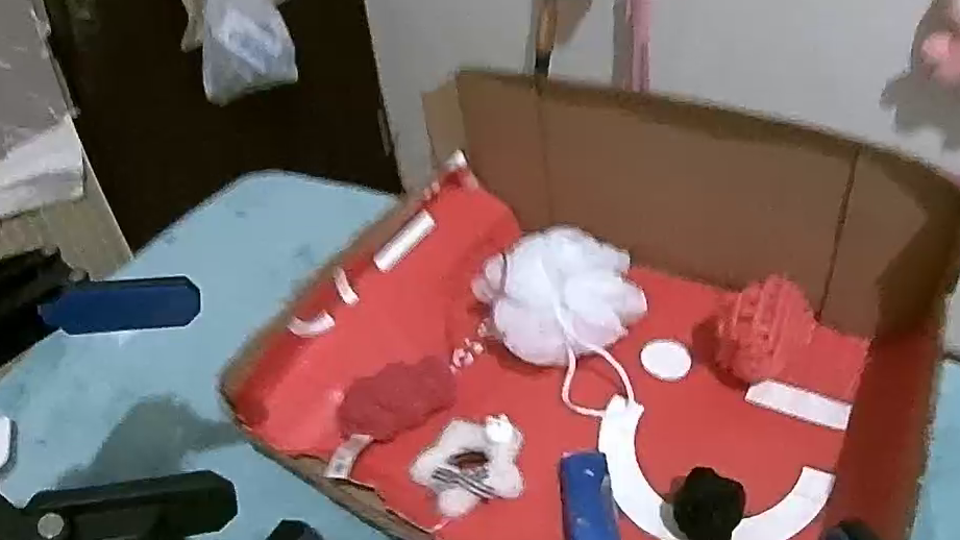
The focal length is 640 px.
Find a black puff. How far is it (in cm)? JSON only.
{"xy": [708, 508], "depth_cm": 29.8}
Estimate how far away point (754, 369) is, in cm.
35.6
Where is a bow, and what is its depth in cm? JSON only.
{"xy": [468, 468], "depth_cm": 33.6}
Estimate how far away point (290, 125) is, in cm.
138.0
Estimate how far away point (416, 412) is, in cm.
36.1
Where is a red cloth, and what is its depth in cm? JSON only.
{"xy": [398, 395], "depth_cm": 35.6}
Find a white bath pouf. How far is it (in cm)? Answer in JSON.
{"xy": [562, 307], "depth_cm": 37.4}
